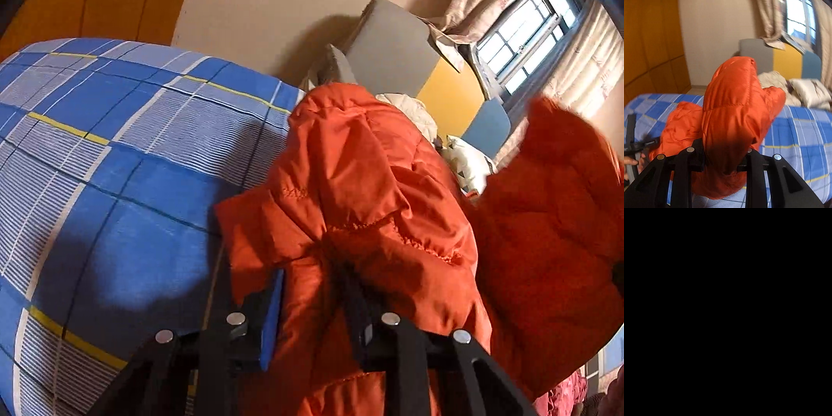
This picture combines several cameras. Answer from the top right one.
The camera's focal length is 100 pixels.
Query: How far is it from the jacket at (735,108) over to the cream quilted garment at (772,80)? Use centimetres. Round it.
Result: About 94 centimetres, straight-line.
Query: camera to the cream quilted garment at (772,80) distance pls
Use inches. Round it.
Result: Somewhere near 35 inches.
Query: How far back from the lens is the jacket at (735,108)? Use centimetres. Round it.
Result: Depth: 8 centimetres.
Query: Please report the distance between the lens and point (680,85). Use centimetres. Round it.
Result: It's roughly 148 centimetres from the lens.
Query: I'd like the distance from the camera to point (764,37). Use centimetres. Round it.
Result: Somewhere near 93 centimetres.
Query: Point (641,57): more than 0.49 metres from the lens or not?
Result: Yes.
